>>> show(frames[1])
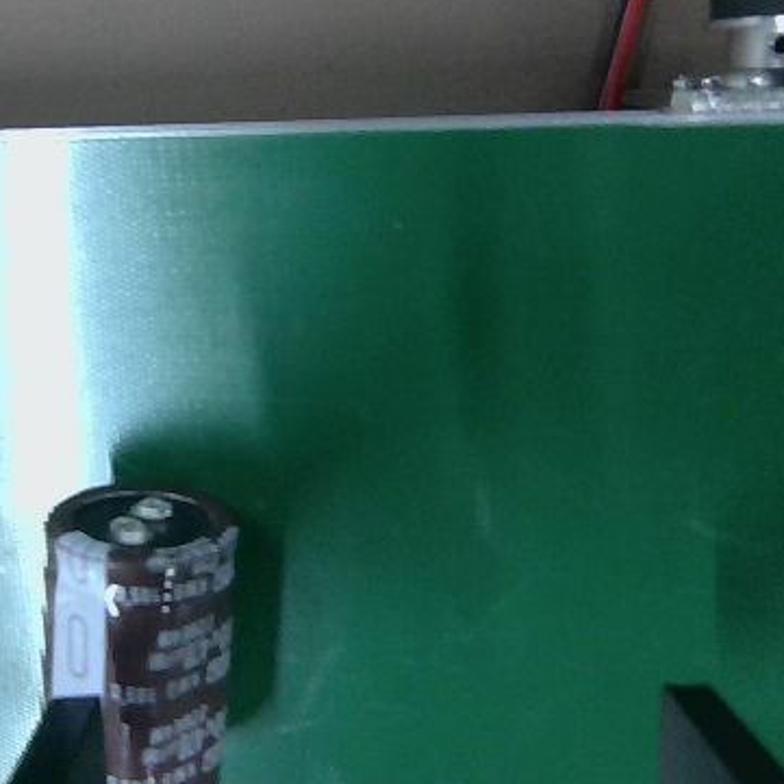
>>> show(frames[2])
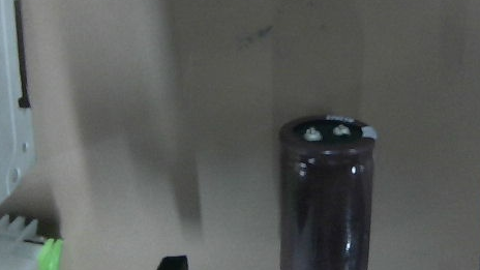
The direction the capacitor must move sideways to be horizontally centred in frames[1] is right.
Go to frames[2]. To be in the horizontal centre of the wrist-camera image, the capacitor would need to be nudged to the left.
